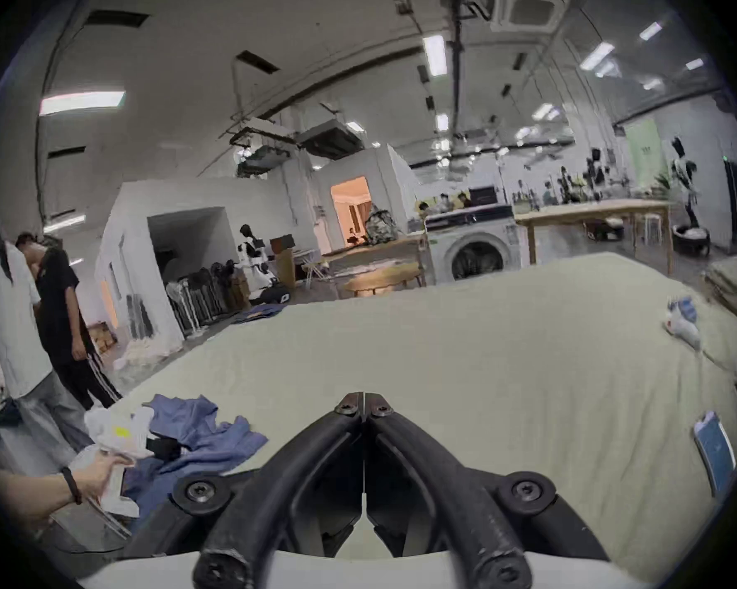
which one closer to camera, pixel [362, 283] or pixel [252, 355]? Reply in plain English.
Pixel [252, 355] sits closer.
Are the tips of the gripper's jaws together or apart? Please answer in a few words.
Together (closed)
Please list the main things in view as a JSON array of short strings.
["gripper", "blue fabric", "smartphone", "washing machine", "table", "people", "ceiling lights", "pale green cloth"]
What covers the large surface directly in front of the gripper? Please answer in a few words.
A pale green cloth
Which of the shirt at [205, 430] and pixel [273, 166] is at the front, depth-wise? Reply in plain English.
The shirt at [205, 430] is closest.
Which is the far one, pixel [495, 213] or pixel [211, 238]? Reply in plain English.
Pixel [211, 238] is further.
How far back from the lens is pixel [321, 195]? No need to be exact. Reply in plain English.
Pixel [321, 195] sits about 22 feet away.
